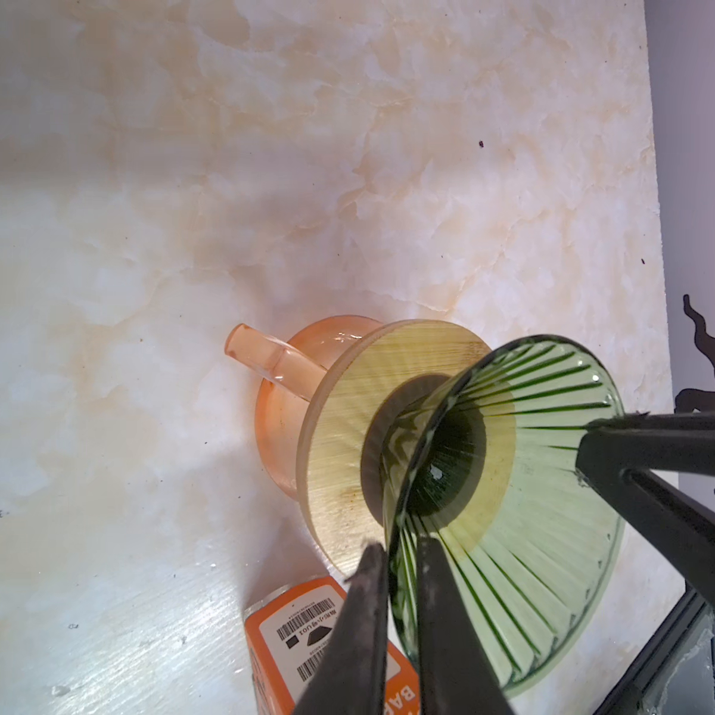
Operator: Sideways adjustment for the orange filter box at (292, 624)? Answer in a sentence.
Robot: In the left-right direction, the orange filter box is displaced from the claw by 2.2 in to the left.
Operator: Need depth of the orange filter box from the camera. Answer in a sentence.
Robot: The range from the camera to the orange filter box is 8.2 in.
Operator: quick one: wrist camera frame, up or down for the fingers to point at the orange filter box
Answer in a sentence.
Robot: To point straight at the orange filter box, the robot's hand shifts in its camera picture down.
